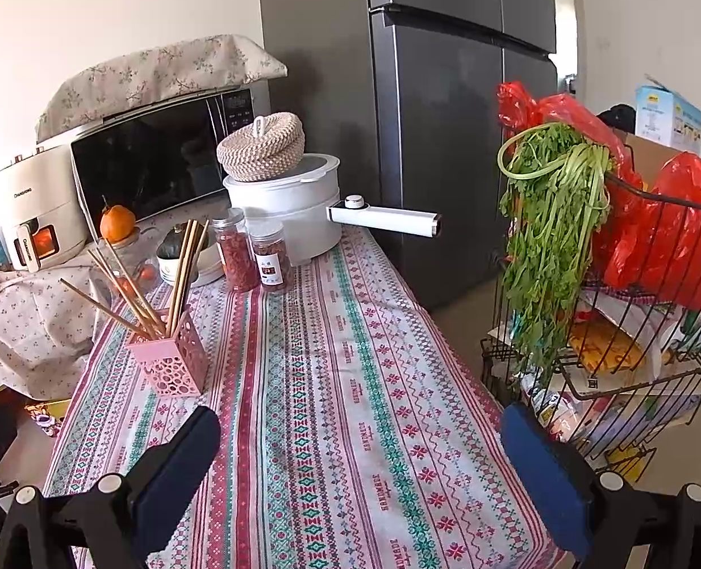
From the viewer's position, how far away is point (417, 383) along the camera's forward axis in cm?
40.8

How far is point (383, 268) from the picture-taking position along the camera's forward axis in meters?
0.665

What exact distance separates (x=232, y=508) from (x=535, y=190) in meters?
0.402

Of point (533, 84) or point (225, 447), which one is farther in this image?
point (533, 84)

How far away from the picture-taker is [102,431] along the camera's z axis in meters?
0.366

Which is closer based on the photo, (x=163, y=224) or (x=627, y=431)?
(x=627, y=431)

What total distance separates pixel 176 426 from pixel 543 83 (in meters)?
1.363

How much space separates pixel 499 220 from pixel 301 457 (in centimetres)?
96.4

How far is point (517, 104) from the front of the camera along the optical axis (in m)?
0.366

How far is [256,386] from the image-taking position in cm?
43.4

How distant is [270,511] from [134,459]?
198 millimetres

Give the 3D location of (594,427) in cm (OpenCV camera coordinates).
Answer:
(28.5, 16.1, 31.0)

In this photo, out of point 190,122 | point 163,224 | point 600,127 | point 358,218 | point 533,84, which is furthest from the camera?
point 533,84

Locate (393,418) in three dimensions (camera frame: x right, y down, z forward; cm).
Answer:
(4.7, 14.9, 36.8)

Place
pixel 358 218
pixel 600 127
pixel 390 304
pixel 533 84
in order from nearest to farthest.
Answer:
pixel 600 127 → pixel 390 304 → pixel 358 218 → pixel 533 84

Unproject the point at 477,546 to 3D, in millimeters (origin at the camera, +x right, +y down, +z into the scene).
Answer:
(111, 227, 228)

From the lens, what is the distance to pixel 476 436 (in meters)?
0.327

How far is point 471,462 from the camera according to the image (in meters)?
0.302

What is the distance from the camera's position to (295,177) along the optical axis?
23.73 inches

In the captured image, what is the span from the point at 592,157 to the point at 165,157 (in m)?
0.811

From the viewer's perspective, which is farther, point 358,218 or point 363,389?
point 358,218

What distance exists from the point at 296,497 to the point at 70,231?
0.842 m

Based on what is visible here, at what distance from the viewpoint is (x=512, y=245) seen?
11.41 inches
